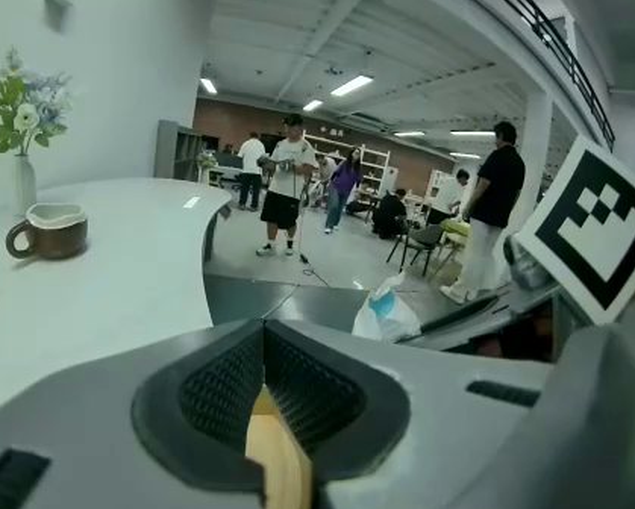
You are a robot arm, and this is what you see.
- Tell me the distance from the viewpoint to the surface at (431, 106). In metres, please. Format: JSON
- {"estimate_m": 3.636}
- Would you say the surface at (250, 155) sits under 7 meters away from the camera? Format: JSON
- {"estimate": true}
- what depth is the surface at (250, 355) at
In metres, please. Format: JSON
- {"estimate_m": 0.099}
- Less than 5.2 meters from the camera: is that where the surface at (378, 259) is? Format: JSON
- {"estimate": true}
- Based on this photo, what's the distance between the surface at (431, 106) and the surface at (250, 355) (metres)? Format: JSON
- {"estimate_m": 4.939}
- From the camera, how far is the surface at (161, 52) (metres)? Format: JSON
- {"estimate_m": 0.721}
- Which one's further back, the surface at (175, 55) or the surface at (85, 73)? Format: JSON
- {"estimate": "surface at (175, 55)"}
